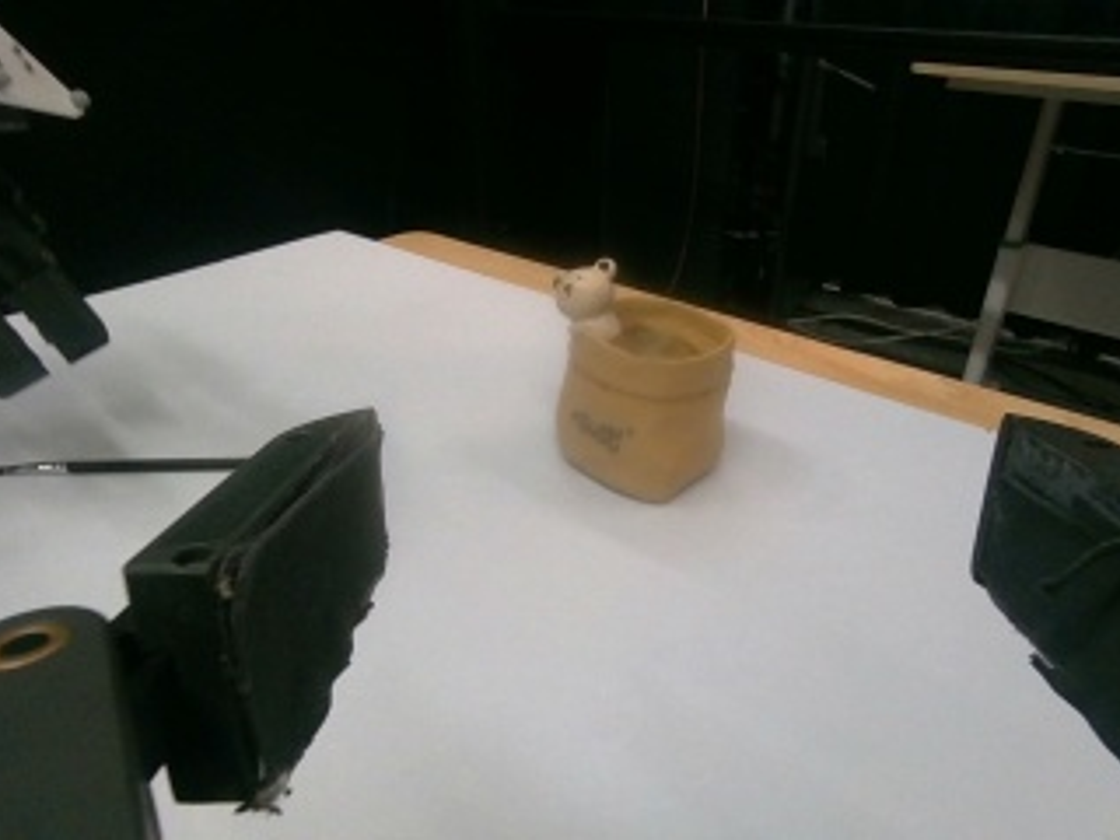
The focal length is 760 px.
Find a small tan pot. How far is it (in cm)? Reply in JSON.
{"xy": [638, 418], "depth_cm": 34.2}
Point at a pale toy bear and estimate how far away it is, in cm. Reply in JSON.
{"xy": [582, 288], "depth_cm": 34.2}
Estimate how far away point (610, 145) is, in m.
1.643
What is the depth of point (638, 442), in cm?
34.7
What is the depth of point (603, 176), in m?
1.687
